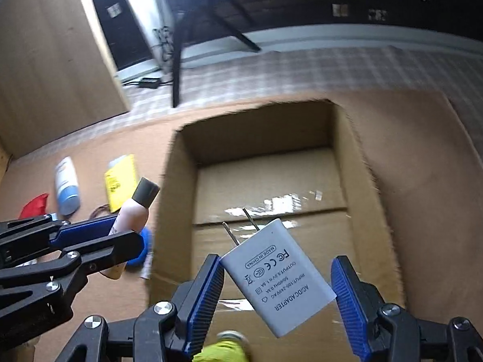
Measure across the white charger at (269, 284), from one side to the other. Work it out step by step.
Real size ≈ 3.3 cm
Edge pixels: (248, 300), (307, 256)
Size in pixels = √((307 − 248)² + (300 − 256)²) = 74 px
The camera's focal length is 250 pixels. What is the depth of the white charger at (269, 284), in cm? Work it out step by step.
Distance from the camera = focal length × real size / size in pixels = 250 × 3.3 / 74 = 11.1 cm
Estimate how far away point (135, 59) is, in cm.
44.6
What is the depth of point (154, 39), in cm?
35.9
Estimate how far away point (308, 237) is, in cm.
22.5
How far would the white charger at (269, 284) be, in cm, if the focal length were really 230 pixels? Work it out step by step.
Distance from the camera = focal length × real size / size in pixels = 230 × 3.3 / 74 = 10.3 cm
